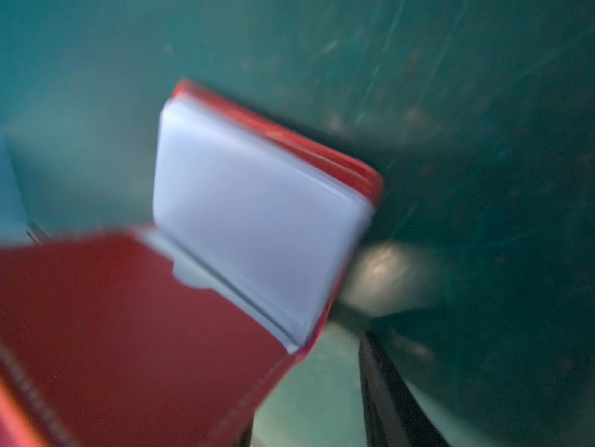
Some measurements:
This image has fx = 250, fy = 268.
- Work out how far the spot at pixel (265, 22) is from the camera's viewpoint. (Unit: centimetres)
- Around 9.0 centimetres.
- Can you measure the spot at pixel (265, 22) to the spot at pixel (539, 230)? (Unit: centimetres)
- Best guess: 10.5 centimetres.
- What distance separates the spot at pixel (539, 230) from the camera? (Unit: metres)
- That's 0.063 metres.
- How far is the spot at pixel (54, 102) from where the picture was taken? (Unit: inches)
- It's about 8.7 inches away.
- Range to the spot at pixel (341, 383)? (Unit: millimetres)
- The spot at pixel (341, 383) sits about 115 millimetres away.
